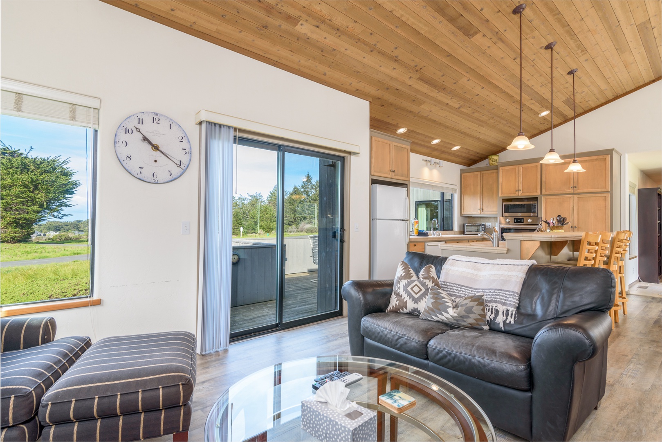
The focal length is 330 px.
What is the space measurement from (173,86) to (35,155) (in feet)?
3.67

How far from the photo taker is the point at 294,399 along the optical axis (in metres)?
1.54

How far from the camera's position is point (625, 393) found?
2.21 meters

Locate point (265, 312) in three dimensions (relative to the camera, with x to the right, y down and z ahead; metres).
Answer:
(-0.69, 0.97, 3.52)

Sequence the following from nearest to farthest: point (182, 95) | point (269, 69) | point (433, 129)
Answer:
point (182, 95) → point (269, 69) → point (433, 129)

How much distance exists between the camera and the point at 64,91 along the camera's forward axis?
2.35 m

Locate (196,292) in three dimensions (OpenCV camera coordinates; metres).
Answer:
(-1.19, 0.63, 2.93)

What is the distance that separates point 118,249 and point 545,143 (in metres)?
7.23

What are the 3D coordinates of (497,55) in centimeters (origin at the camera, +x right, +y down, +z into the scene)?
(197, -195, 394)

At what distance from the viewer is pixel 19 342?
5.91 ft

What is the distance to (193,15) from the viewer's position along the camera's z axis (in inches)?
107

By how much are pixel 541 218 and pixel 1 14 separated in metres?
7.23

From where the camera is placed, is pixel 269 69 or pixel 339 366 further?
pixel 269 69

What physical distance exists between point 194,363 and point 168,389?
280mm

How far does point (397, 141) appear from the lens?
4.91 meters

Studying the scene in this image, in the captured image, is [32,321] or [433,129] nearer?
[32,321]

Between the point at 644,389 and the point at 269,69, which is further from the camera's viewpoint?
the point at 269,69

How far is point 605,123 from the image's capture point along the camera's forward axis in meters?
5.83

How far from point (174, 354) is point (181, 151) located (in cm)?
177

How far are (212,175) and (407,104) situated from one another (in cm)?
297

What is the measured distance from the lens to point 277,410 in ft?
4.81

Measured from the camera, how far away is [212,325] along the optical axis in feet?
9.62

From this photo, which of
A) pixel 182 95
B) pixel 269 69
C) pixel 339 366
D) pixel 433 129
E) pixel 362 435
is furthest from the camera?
pixel 433 129
